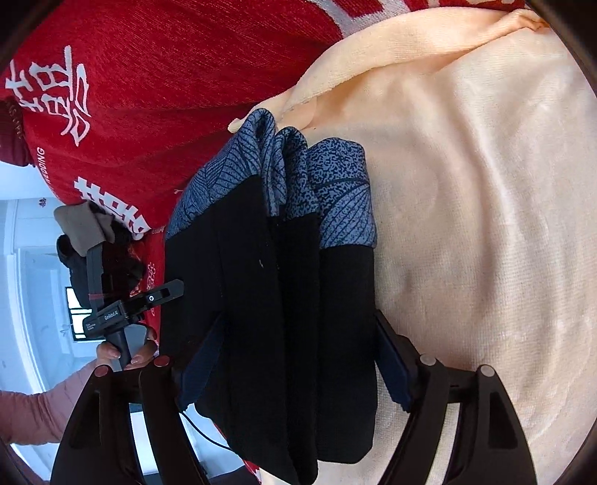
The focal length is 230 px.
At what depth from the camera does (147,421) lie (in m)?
0.043

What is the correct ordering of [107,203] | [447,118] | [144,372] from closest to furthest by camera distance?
1. [144,372]
2. [447,118]
3. [107,203]

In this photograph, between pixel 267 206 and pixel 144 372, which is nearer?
pixel 144 372

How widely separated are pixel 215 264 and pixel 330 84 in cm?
14.0

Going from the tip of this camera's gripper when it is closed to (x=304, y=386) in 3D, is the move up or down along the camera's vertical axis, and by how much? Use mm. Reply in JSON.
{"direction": "down", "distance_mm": 26}

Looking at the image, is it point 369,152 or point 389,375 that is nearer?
point 389,375

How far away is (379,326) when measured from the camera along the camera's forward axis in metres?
0.097

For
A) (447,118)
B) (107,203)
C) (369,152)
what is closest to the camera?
(447,118)

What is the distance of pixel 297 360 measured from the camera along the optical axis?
10.1cm

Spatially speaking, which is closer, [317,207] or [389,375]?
[389,375]

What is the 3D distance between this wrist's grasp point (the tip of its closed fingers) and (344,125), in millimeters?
132

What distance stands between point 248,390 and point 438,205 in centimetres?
13.3

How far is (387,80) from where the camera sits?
0.111 meters

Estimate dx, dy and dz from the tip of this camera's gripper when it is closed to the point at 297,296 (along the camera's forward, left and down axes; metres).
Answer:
(-0.021, -0.001, -0.017)

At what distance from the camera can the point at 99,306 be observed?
19.5cm

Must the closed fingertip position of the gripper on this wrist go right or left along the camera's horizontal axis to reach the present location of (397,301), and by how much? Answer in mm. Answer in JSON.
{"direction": "right", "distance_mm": 50}

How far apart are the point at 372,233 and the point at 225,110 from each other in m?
0.189

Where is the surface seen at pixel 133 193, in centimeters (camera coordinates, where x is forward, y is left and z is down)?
(45.1, 39.0, -14.9)

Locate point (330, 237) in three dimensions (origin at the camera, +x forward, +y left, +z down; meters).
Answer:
(0.109, -0.017, -0.008)

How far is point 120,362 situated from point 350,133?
359 mm

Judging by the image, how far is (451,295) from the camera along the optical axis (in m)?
0.084

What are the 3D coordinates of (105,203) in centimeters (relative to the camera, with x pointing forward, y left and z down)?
(56.2, 62.4, -17.0)

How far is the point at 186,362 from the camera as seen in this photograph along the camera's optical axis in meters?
0.073

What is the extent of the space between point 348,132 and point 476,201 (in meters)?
0.095

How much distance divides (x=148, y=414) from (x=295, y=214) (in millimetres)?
105

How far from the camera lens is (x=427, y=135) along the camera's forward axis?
0.312 ft

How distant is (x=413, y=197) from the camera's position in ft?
0.337
